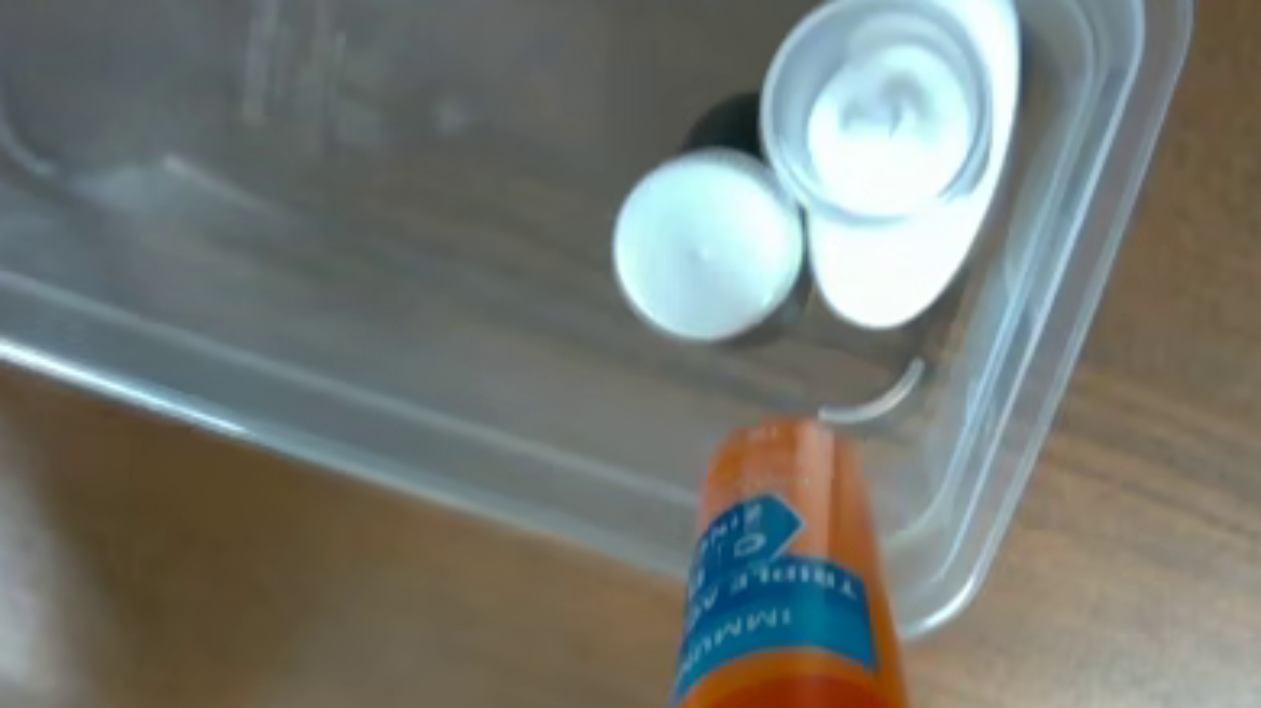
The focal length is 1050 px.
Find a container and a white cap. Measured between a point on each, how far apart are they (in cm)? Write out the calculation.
Container: pixel (218, 153), depth ≈ 29.9 cm
White cap: pixel (712, 218), depth ≈ 16.9 cm
Gap in the image plane ≈ 15.6 cm
Depth gap = 29.9 - 16.9 = 13.0 cm
Distance = √(gap in the image plane² + depth gap²) = √(15.6² + 13.0²) = 20.3 cm
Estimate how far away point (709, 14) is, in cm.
26.9
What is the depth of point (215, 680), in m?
0.355
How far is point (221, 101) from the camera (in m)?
0.295
